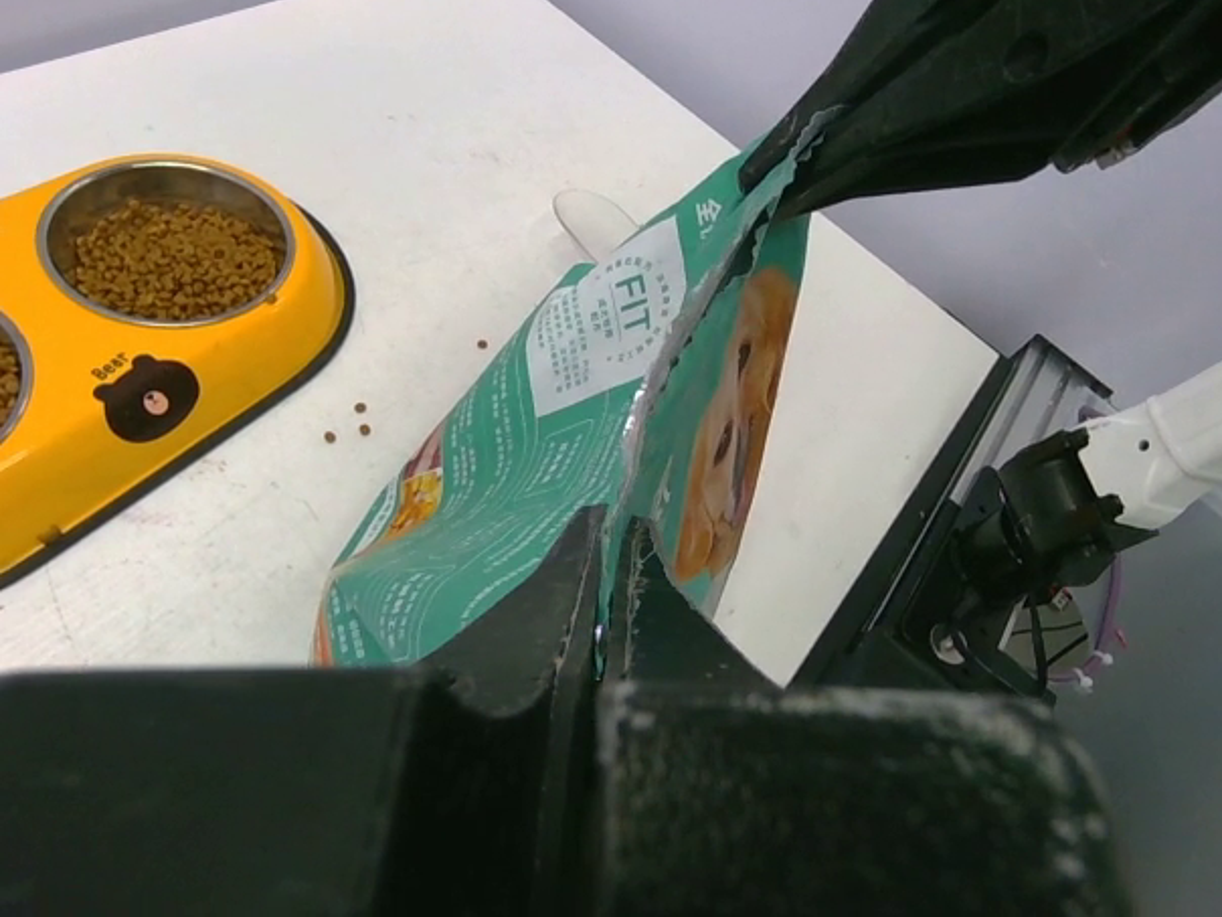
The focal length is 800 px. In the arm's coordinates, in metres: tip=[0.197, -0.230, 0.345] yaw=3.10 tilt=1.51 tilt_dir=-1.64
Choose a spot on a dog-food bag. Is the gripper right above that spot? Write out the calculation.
Dog-food bag: pixel (573, 409)
Spot straight below the gripper: (432, 826)
Gap right in the picture ≈ 0.008 m
Gap up in the picture ≈ 0.093 m
Picture right, in the arm's axes = (cos(yaw), sin(yaw)) = (cos(3.10), sin(3.10)) = (-0.999, 0.042)
Picture up, in the arm's axes = (-sin(yaw), cos(yaw)) = (-0.042, -0.999)
Move = gap right × picture right + gap up × picture up = 0.008 × (-0.999, 0.042) + 0.093 × (-0.042, -0.999) = (-0.012, -0.093) m
Target = tip + move = (0.197, -0.230) + (-0.012, -0.093) = (0.185, -0.323) m
Distance to move = √((-0.012)² + (-0.093)²) = 0.094 m
Lined up (within 0.02 m)? 0.094 ≥ 0.02, so no
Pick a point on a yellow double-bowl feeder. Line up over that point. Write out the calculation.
Yellow double-bowl feeder: pixel (124, 395)
Spot straight below the gripper: (432, 826)
Gap right in the picture ≈ -0.201 m
Gap up in the picture ≈ 0.192 m
Picture right, in the arm's axes = (cos(yaw), sin(yaw)) = (cos(3.10), sin(3.10)) = (-0.999, 0.042)
Picture up, in the arm's axes = (-sin(yaw), cos(yaw)) = (-0.042, -0.999)
Move = gap right × picture right + gap up × picture up = -0.201 × (-0.999, 0.042) + 0.192 × (-0.042, -0.999) = (0.193, -0.200) m
Target = tip + move = (0.197, -0.230) + (0.193, -0.200) = (0.390, -0.430) m
Distance to move = √(0.193² + (-0.200)²) = 0.278 m
Already lined up (within 0.02 m)? 0.278 ≥ 0.02, so no
